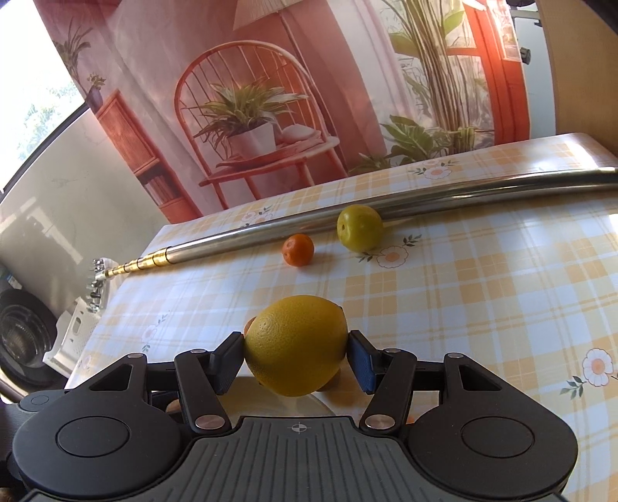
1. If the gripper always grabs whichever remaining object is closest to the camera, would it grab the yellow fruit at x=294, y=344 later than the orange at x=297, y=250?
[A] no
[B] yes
[A]
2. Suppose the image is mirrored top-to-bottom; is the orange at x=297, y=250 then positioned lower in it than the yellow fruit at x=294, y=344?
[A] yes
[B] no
[A]
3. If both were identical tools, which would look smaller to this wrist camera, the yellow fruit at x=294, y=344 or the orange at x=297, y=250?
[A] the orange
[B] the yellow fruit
[A]
